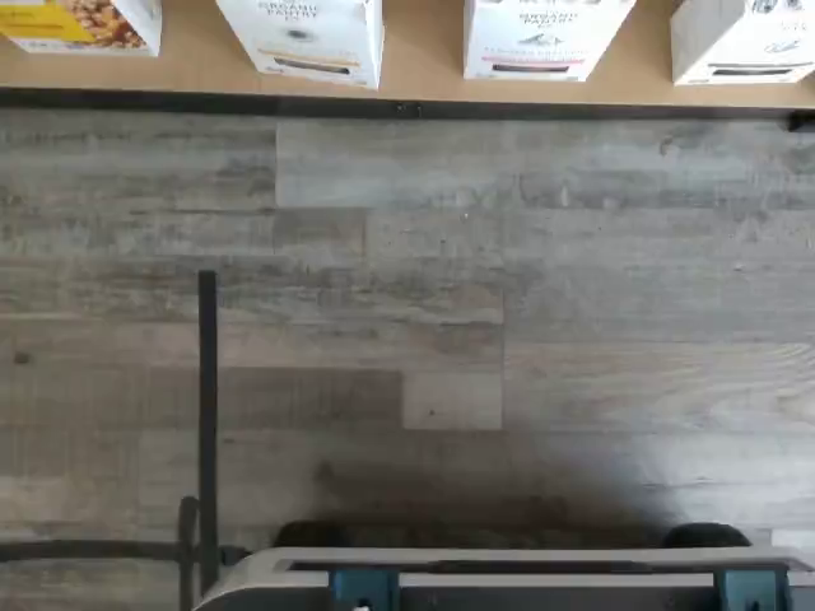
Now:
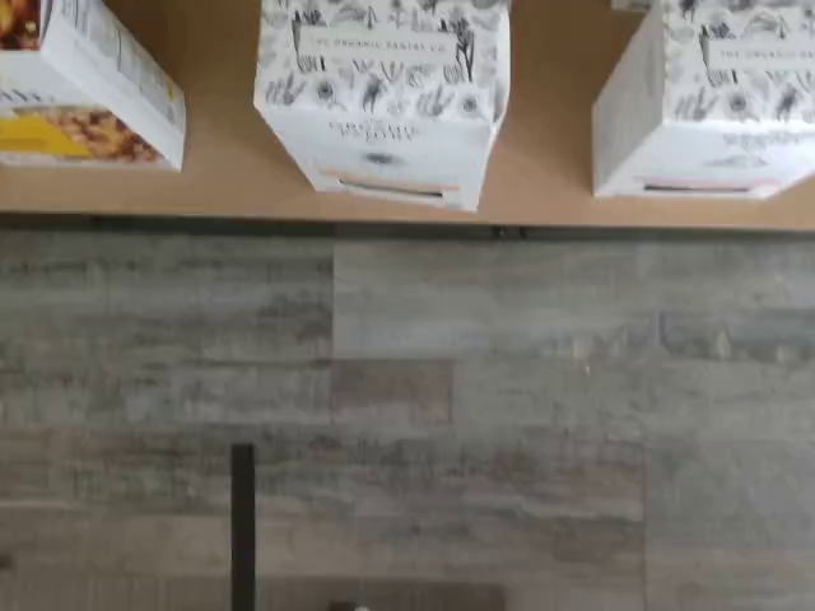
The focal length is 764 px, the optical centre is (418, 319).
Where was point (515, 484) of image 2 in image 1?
[411, 299]
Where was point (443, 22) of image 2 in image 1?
out of view
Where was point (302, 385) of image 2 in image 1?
[252, 227]
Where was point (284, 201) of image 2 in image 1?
[235, 79]
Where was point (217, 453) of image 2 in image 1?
[187, 278]
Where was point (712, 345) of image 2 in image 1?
[557, 198]
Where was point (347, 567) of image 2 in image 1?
[286, 360]
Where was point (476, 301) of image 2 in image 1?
[384, 164]
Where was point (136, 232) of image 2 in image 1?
[123, 110]
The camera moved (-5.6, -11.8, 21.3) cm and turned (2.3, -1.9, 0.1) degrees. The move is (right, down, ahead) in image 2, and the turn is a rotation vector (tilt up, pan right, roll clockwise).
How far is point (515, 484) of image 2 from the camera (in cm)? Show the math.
Same point in image 1: (411, 299)
Lens distortion: small
With the camera's turn undone = (411, 299) rotated by (-2.3, 1.9, -0.1) degrees = (436, 330)
Shift in y = 330 − 484 = -154 px
Pixels from centre = 330 − 319 = 11 px
Depth = (focal length × move down − pixels from centre × move ahead) ÷ shift = (764 × (-11.8) − 11 × 21.3) ÷ (-154) = (-9015.2 − 234.3) ÷ (-154) = -9249.5 ÷ (-154) = 60.1 cm
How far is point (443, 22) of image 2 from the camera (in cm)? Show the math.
Same point in image 1: out of view, so can't triangulate
Depth ≈ 36.8 cm
